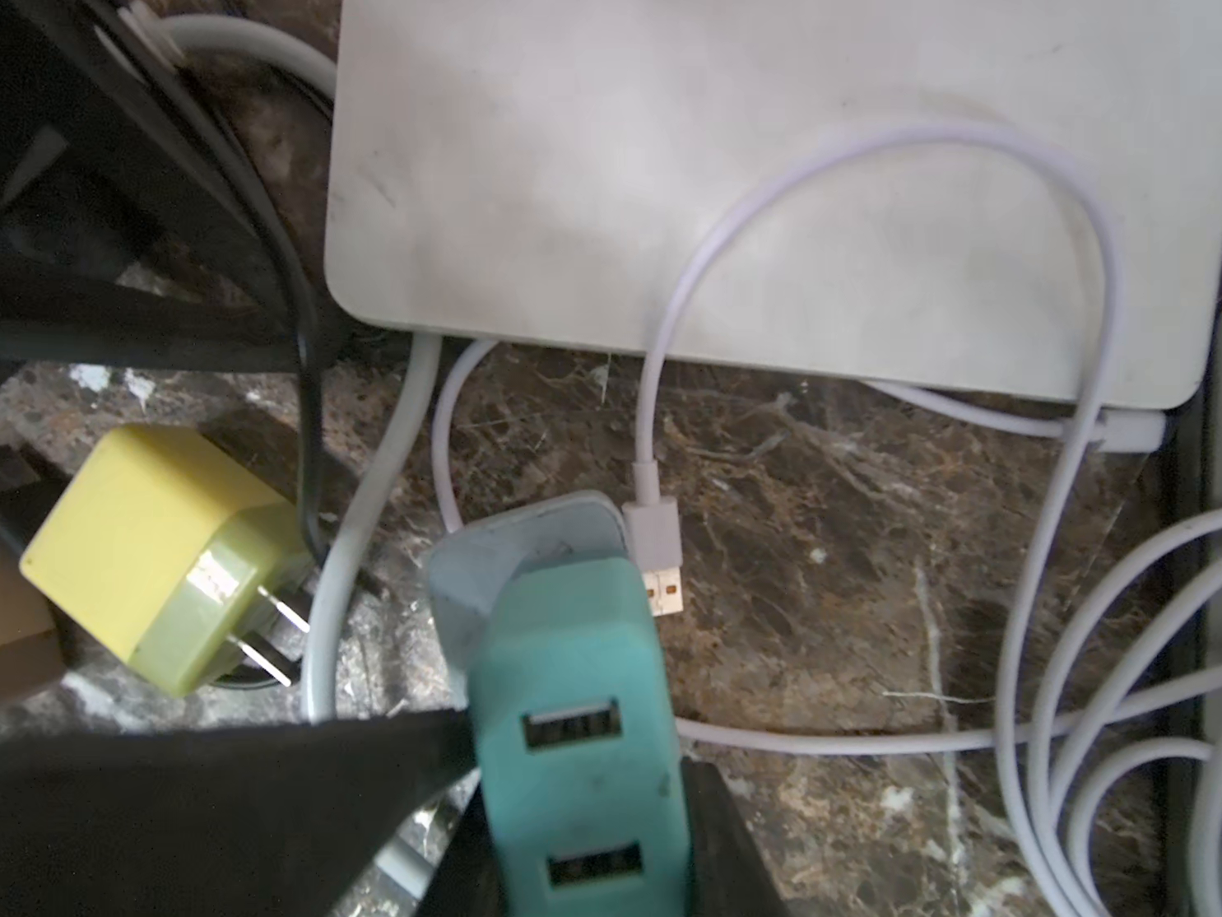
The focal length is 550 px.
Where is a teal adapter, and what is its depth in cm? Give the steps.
Location: (570, 705)
Endpoints: (481, 769), (677, 739)
Size in pixels = √((677 - 481)² + (769 - 739)²) = 198 px
Real size ≈ 2.5 cm
Distance = focal length × real size / size in pixels = 550 × 2.5 / 198 = 6.9 cm
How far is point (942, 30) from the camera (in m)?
0.127
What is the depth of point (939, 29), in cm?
12.7
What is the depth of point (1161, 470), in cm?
15.0
